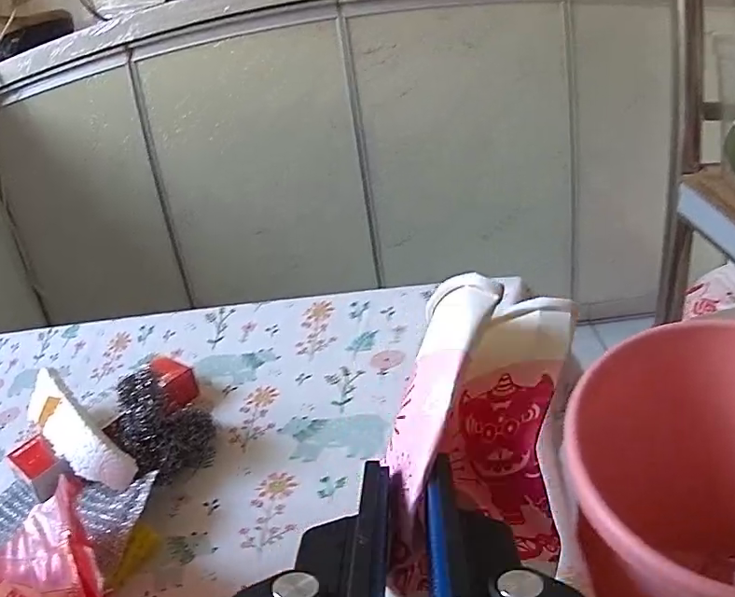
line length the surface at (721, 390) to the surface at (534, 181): 29.5 inches.
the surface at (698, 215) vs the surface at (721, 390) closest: The surface at (721, 390).
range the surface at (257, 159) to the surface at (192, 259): 9.8 inches.
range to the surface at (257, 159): 40.1 inches.
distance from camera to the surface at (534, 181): 40.6 inches.
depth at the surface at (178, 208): 41.8 inches.
